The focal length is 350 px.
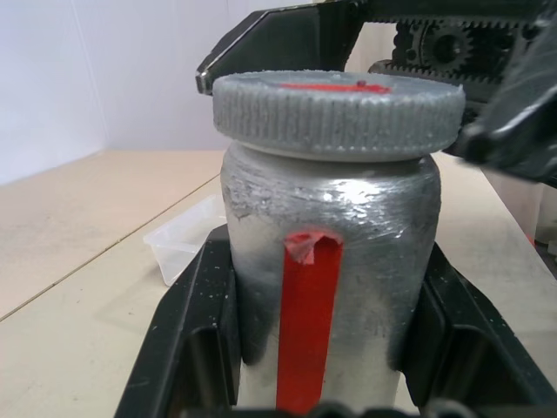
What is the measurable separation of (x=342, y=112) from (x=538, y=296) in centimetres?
23.4

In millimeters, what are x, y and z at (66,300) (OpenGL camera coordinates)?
(-155, -67, -249)

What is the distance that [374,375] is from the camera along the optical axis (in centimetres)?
7.0

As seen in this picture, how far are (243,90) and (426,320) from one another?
0.053m

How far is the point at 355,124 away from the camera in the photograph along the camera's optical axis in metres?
0.051

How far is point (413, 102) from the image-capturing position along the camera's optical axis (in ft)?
0.170

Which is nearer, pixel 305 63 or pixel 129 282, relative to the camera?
pixel 305 63

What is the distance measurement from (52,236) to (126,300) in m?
0.176

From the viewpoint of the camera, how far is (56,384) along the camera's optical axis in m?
0.178

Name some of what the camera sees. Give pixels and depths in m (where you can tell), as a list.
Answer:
- silvery jar (365, 217): 0.055 m
- box (187, 248)

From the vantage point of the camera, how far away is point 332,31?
106mm

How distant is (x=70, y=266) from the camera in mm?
296

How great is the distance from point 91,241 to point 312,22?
1.043 feet

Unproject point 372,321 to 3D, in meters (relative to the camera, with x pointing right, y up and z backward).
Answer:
(0.017, -0.020, -0.063)

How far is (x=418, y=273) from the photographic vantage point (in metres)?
0.063

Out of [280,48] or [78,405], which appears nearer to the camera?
[280,48]

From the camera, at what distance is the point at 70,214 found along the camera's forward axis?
410mm

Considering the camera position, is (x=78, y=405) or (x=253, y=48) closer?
(x=253, y=48)
